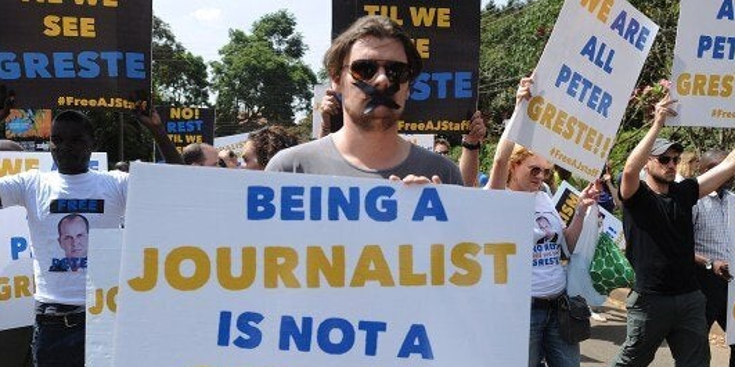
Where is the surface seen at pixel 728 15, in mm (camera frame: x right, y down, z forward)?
(2014, -934, 3878)

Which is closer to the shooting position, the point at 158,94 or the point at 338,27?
the point at 338,27

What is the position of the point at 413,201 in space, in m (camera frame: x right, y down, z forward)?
(0.13, 0.05, 1.94)

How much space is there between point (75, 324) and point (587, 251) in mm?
2866

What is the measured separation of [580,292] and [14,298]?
3139 millimetres

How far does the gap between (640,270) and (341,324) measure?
2764 mm

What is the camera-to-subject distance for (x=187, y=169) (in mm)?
1887

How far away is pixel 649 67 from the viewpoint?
42.6 feet

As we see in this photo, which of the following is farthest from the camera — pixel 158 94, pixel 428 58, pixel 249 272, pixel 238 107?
pixel 238 107

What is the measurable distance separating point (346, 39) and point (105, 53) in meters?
1.92

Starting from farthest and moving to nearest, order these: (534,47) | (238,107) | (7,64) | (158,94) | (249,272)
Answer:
(238,107) → (158,94) → (534,47) → (7,64) → (249,272)

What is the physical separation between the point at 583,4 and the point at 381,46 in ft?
5.57

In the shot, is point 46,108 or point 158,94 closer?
point 46,108

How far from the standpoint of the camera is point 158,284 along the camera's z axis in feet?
6.05

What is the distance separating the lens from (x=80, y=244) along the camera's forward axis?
3.08 metres

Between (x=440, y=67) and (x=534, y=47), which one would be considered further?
(x=534, y=47)

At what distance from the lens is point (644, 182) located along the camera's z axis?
407 cm

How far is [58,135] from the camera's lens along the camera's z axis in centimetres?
312

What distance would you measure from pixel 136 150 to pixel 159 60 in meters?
18.7

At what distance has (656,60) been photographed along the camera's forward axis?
495 inches

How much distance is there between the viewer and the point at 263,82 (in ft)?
199

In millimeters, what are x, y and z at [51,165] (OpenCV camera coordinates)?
(-1907, -109, 4157)

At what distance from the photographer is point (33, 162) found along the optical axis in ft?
13.7
